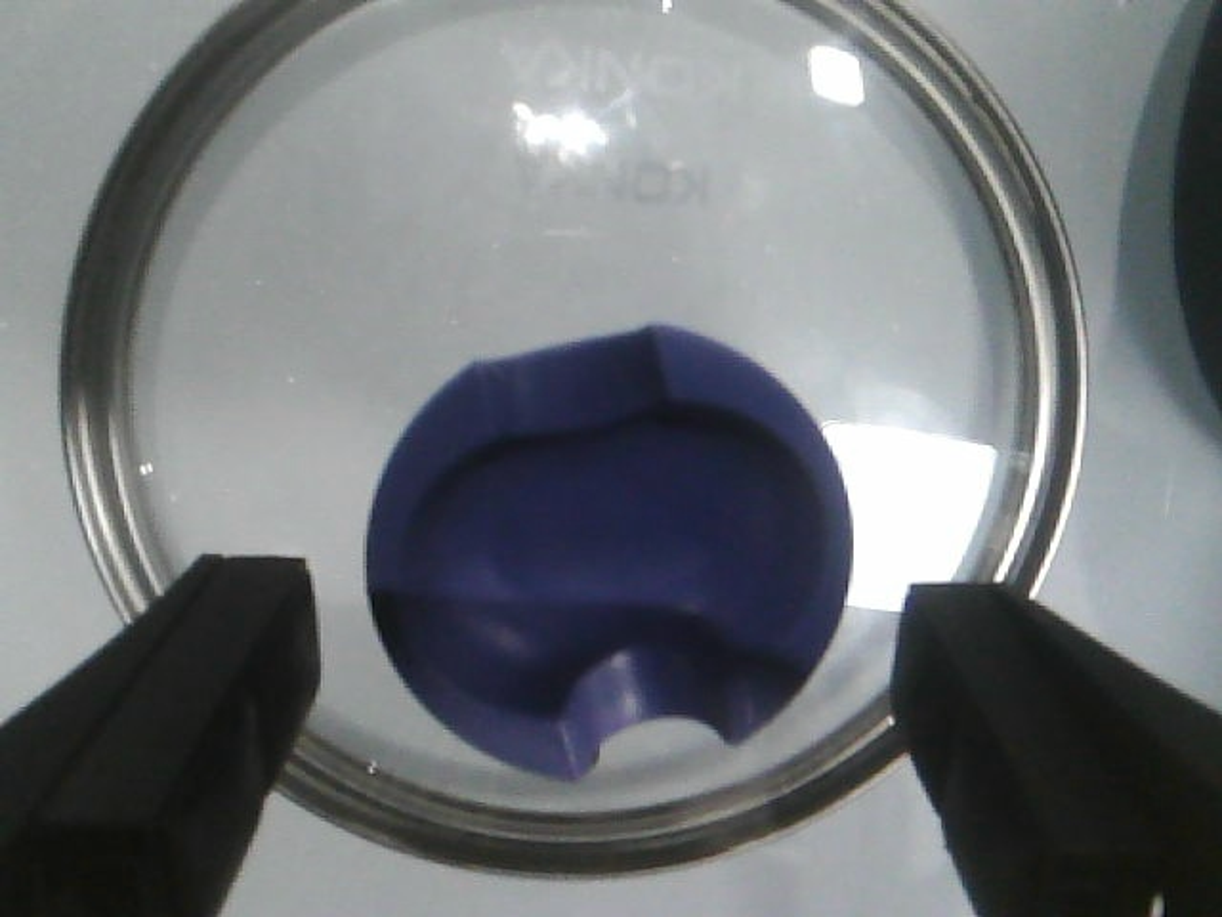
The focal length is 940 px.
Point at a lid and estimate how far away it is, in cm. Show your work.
Pixel: (367, 199)
Endpoints: (65, 436), (1077, 436)
Apparent size = 1077 - 65 = 1012 px
Actual size ~ 17.5 cm
Distance = focal length * actual size / apparent size = 940 * 17.5 / 1012 = 16.3 cm
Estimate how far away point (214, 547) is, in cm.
17.0
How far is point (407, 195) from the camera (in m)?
0.156
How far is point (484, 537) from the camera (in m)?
0.117
